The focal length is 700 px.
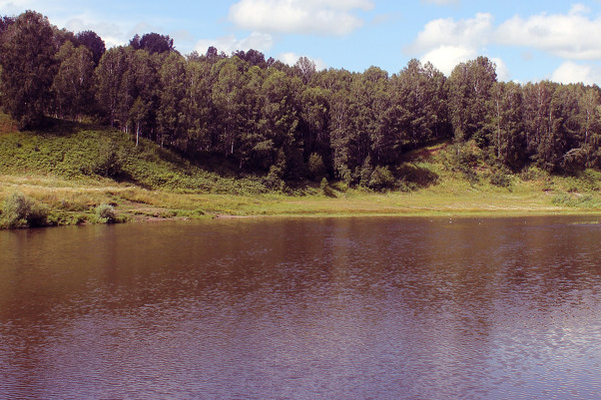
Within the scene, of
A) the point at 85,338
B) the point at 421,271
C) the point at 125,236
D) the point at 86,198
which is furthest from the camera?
the point at 86,198

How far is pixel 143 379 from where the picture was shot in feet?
73.5

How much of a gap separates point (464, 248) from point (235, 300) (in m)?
24.1

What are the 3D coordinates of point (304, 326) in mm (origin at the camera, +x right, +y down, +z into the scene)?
(246, 5068, 28857)

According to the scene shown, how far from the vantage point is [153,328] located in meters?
28.8

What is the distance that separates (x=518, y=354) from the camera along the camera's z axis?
2455 cm

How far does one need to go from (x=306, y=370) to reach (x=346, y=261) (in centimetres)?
2298

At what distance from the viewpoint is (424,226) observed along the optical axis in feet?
233

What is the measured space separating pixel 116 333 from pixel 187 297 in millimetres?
6742

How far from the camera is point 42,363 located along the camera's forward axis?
24.3 meters

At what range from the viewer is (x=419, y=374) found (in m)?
22.6

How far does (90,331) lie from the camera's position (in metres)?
28.4

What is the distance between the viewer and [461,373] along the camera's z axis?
2258cm

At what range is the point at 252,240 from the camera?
187 ft

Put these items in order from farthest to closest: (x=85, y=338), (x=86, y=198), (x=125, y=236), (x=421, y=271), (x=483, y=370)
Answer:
(x=86, y=198), (x=125, y=236), (x=421, y=271), (x=85, y=338), (x=483, y=370)

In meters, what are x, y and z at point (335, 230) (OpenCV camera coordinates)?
(3.44, 2.84, 66.17)

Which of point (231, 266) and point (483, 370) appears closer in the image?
point (483, 370)

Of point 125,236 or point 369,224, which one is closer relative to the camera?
point 125,236

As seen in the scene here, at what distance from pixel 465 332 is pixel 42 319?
17.3 metres

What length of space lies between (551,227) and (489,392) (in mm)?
51241

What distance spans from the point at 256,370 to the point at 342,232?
4162 centimetres

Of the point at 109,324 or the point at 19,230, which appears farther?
the point at 19,230

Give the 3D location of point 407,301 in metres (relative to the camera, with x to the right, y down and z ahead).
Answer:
(5.19, 4.84, 33.66)
